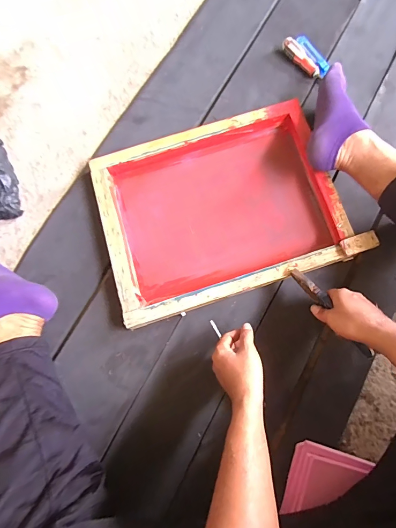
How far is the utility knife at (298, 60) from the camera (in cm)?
74.4
